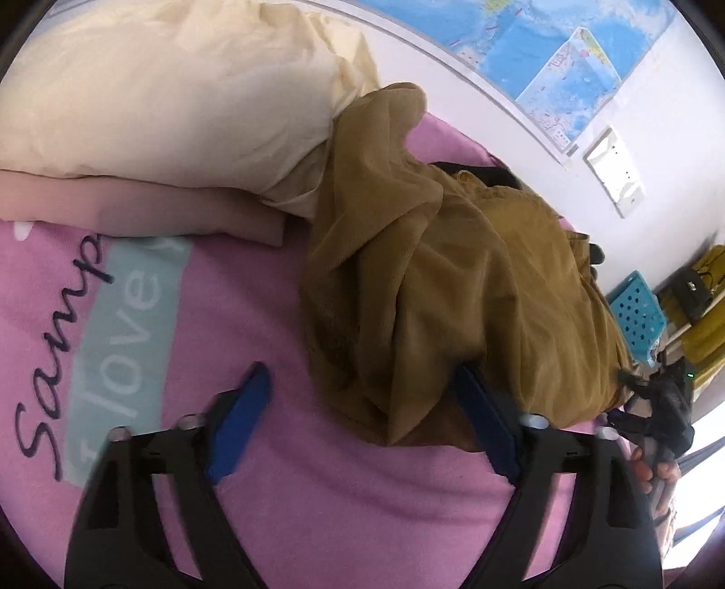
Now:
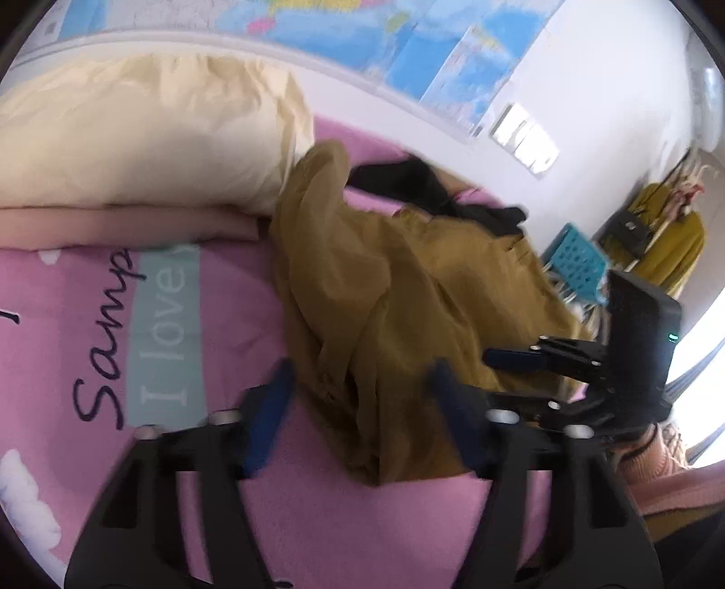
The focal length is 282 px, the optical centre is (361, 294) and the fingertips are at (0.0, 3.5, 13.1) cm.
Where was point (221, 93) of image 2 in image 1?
[263, 39]
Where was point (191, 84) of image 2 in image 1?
[231, 30]
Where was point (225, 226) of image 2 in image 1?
[234, 220]
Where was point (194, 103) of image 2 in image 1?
[223, 47]
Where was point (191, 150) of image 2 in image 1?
[201, 104]
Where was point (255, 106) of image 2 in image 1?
[304, 57]
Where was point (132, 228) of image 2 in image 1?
[103, 211]
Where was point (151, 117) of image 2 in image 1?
[156, 59]
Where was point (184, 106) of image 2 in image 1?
[208, 50]
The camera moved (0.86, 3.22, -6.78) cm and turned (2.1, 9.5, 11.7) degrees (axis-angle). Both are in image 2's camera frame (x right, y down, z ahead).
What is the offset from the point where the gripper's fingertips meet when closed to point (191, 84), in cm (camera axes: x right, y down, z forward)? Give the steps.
In image 1: (231, 30)
Lens distortion: too large to triangulate
Depth by eye ≈ 15.2 cm
Right of the camera ≈ -14.2 cm
Down from the camera ≈ -17.5 cm
From the fingertips = (right, down, depth) - fingertips = (-14.2, -17.5, 15.2) - (0.0, 3.5, 13.1) = (-14.2, -21.0, 2.1) cm
Would closing now pinch that exact spot? no
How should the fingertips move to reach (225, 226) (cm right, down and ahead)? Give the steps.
In image 1: (234, 220)
Lens distortion: noticeable, but triangulation still works here
Without the rotation = (234, 220) rotated by (-2.1, -9.5, -11.7) degrees = (161, 259)
Shift in x = 161 - 225 = -64 px
Pixels from centre = 161 - 361 = -200 px
Depth = (focal length · move right - pixels from centre · move ahead) / shift = (282 · 0.86 - (-200) · (-6.78)) / (-64) = (242.52 - 1356) / (-64) = -1113.48 / (-64) = 17.4 cm
Right of the camera ≈ -9.3 cm
Down from the camera ≈ -4.7 cm
From the fingertips = (right, down, depth) - fingertips = (-9.3, -4.7, 17.4) - (0.0, 3.5, 13.1) = (-9.3, -8.2, 4.3) cm
Would closing now pinch that exact spot? no
